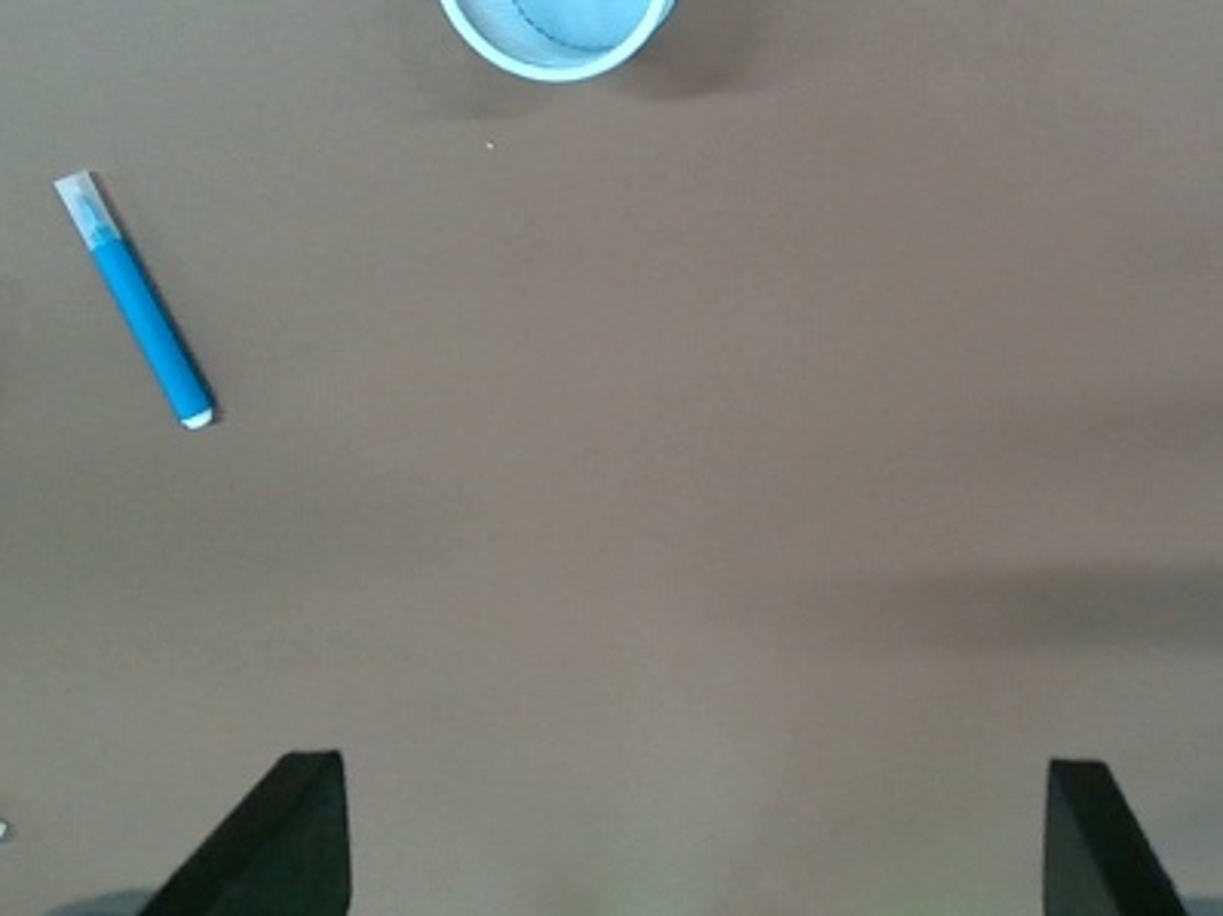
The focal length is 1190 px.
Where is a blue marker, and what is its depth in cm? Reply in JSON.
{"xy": [102, 237], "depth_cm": 56.4}
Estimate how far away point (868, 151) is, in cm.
55.5
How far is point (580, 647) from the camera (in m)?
0.633
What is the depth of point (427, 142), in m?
0.554
